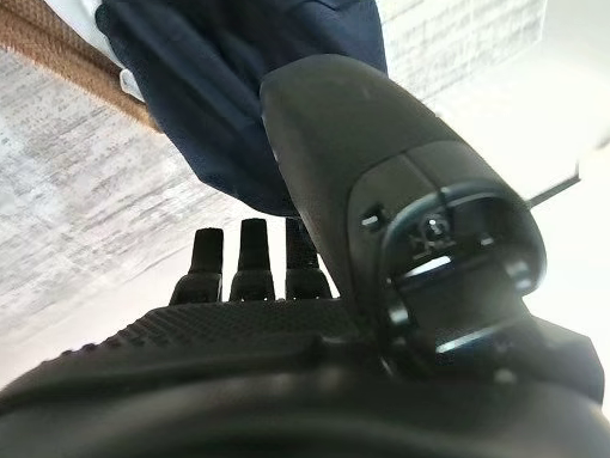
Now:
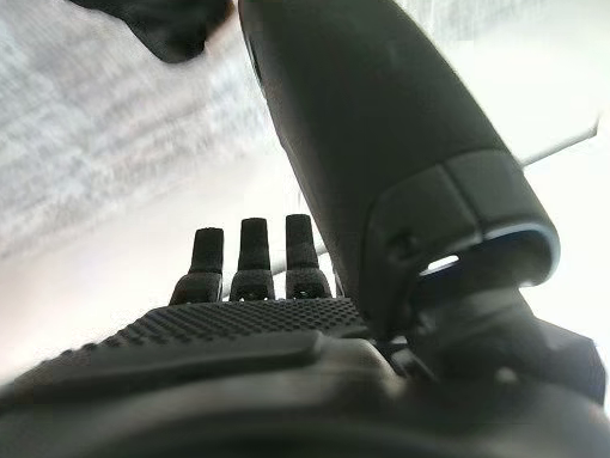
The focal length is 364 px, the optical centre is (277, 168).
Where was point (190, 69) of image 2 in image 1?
[173, 146]
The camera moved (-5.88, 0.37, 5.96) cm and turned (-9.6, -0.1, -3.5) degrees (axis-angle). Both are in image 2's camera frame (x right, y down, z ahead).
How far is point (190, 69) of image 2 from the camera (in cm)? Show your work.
In image 1: (173, 146)
Lens distortion: small
Without the rotation = (173, 146) rotated by (9.6, 0.1, 3.5) degrees = (174, 77)
Parallax in x = 174 - 190 = -16 px
Pixels from centre = 174 - 277 = -103 px
Depth = (focal length * move right - pixels from centre * move ahead) / parallax = (364 * (-5.88) - (-103) * 5.96) / (-16) = (-2140.32 - (-613.88)) / (-16) = -1526.44 / (-16) = 95.4 cm
